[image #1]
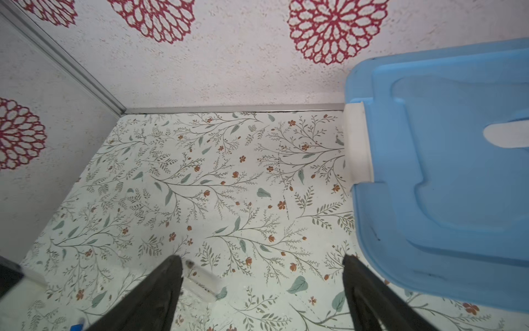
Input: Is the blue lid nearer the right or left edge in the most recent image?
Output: Right.
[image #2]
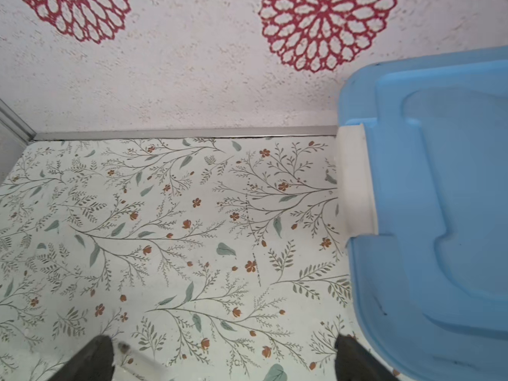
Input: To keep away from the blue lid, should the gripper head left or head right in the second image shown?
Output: Left.
